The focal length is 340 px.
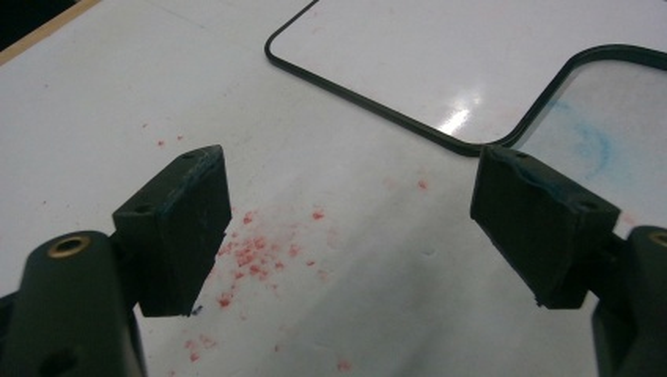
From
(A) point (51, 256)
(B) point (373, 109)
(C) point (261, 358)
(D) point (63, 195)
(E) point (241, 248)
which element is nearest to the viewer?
(A) point (51, 256)

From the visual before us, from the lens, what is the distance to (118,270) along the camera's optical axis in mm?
63

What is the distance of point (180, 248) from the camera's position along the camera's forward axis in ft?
0.256

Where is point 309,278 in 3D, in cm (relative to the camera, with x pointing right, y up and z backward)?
(-1.0, -3.5, -13.2)

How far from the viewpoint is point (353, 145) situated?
0.528ft

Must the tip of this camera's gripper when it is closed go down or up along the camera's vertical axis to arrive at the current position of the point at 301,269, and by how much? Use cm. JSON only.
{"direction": "down", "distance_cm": 3.6}

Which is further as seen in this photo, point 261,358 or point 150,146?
point 150,146

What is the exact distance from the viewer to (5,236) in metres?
0.184

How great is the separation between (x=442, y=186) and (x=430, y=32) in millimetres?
97

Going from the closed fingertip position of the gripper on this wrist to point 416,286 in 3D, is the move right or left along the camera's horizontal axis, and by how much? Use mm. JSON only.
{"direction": "right", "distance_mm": 25}

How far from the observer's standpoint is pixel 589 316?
104 mm

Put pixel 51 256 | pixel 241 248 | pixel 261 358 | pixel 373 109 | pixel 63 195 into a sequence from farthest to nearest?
pixel 63 195
pixel 373 109
pixel 241 248
pixel 261 358
pixel 51 256

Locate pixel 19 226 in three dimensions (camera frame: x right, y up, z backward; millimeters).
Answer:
(-171, -21, -185)

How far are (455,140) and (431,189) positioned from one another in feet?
0.080

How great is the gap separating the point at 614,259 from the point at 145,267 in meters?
0.096

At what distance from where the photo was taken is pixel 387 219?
0.450 feet

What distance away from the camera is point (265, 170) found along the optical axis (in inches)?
6.52

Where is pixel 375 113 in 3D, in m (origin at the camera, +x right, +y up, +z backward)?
(0.020, 0.037, -0.167)

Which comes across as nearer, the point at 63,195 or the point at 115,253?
the point at 115,253

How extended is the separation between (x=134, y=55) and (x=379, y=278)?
0.251m

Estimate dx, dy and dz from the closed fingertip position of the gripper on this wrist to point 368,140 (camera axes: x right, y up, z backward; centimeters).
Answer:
(1.2, 1.8, -5.3)

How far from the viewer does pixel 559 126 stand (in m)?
0.141

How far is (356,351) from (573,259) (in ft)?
0.241

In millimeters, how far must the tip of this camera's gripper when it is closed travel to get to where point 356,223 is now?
37

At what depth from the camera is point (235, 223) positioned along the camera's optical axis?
0.153 metres

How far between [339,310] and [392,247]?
3.1cm

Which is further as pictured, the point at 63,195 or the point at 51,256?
the point at 63,195
